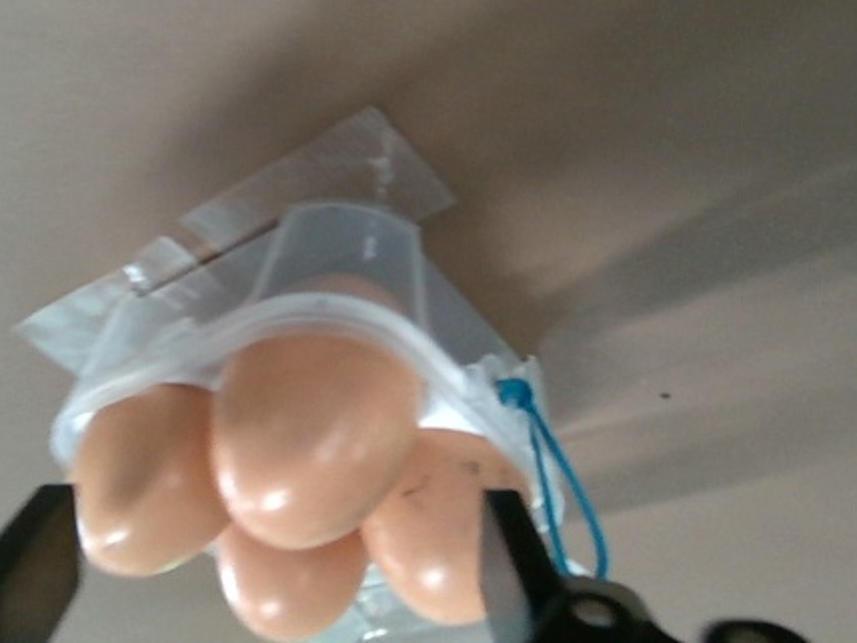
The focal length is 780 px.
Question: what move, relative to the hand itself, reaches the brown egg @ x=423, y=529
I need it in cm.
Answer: 3 cm to the right / 1 cm down / 1 cm forward

